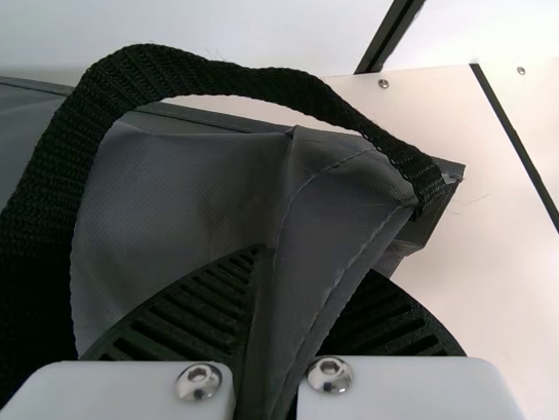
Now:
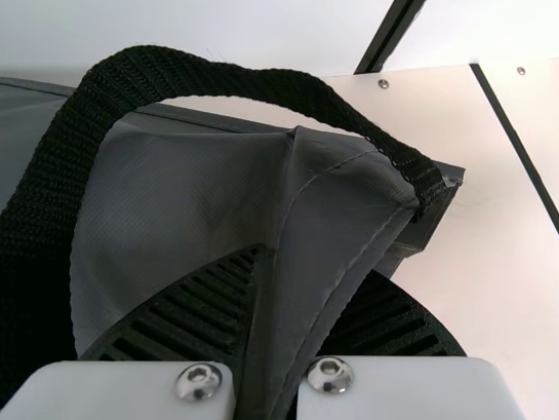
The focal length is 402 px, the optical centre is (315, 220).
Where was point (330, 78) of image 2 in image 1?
[330, 78]
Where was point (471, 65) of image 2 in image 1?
[471, 65]
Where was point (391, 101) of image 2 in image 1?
[391, 100]
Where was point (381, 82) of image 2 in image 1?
[381, 82]
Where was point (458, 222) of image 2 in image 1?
[458, 221]
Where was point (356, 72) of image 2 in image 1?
[356, 72]
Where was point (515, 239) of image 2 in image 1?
[515, 239]
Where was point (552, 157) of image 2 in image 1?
[552, 157]
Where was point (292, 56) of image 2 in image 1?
[292, 56]
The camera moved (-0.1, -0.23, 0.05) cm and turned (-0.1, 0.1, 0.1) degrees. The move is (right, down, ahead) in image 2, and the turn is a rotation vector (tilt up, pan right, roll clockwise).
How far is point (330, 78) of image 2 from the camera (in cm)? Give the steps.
Match in image 1: (330, 78)
Lens distortion: small
Without the rotation = (330, 78) rotated by (0.1, -0.1, -0.1) degrees = (329, 77)
Disparity in x = 329 - 330 = -1 px, too small to triangulate
Depth by eye ≈ 49.0 cm
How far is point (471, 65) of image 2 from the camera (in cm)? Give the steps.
Match in image 1: (471, 65)
Lens distortion: small
Without the rotation = (471, 65) rotated by (0.1, -0.1, -0.1) degrees = (470, 64)
Disparity in x = 470 - 471 = -1 px, too small to triangulate
Depth by eye ≈ 57.9 cm
